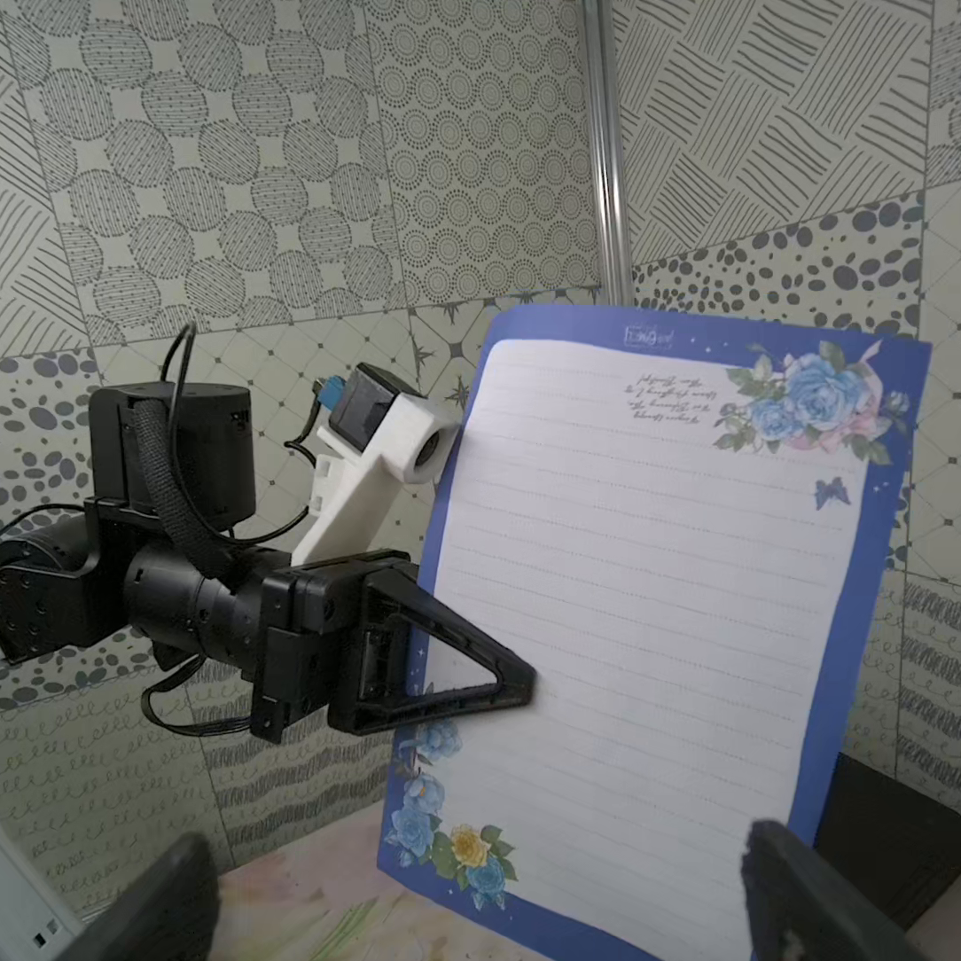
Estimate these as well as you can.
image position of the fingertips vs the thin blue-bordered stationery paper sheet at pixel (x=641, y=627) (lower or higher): lower
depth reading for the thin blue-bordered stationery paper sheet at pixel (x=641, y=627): 23.0 centimeters
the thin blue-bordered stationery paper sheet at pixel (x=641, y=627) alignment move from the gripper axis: 6.4 centimeters right; 4.9 centimeters down
